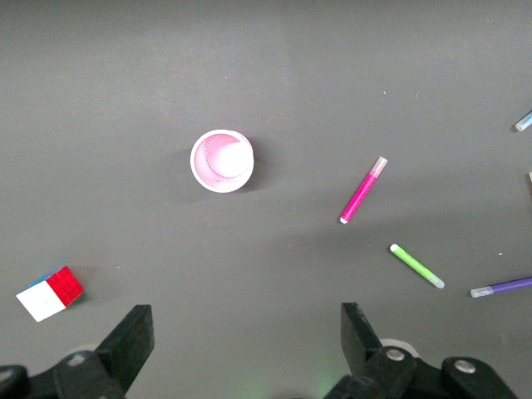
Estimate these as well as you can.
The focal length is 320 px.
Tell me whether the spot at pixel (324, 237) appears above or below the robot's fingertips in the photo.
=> above
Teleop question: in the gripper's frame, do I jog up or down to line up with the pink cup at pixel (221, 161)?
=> up
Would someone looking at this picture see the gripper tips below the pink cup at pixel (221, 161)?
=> yes
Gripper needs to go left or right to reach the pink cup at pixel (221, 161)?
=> left
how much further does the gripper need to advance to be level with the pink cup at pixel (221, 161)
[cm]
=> 39.9 centimeters
